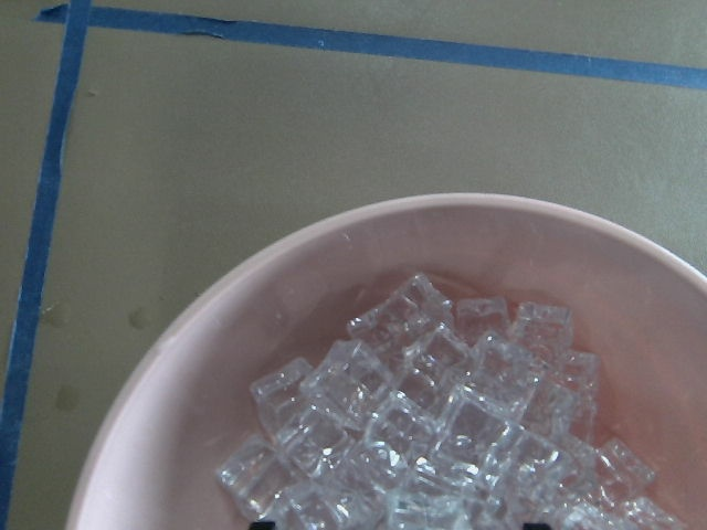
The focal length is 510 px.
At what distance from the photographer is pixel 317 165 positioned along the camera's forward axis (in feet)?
0.78

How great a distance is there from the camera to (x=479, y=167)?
240mm

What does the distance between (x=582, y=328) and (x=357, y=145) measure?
12.5 centimetres

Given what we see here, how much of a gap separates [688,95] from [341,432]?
0.23 m

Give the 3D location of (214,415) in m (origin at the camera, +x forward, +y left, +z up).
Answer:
(0.178, 0.049, -0.053)

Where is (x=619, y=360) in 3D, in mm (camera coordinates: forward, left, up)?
(184, -95, -35)

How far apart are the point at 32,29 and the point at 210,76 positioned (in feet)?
0.28

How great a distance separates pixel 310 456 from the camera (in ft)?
0.58

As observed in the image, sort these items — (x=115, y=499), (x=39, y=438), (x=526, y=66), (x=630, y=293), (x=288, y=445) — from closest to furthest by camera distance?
(x=115, y=499) → (x=630, y=293) → (x=288, y=445) → (x=39, y=438) → (x=526, y=66)

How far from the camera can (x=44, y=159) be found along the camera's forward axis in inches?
9.13

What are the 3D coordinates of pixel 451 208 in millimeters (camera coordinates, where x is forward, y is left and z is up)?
(137, -26, 15)

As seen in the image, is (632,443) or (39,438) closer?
(632,443)

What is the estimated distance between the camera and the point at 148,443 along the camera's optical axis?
144 mm

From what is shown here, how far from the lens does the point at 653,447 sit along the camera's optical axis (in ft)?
0.61

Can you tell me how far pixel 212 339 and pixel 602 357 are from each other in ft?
0.46

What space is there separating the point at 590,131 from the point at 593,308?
0.357ft

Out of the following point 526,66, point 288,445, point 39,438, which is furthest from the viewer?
point 526,66

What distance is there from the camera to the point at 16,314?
0.22 metres

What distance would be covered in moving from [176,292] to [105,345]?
0.04m

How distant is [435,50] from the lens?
24.5 centimetres

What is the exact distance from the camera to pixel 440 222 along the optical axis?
14.5cm

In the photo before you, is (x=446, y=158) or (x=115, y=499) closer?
(x=115, y=499)

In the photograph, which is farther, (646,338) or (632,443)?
(632,443)
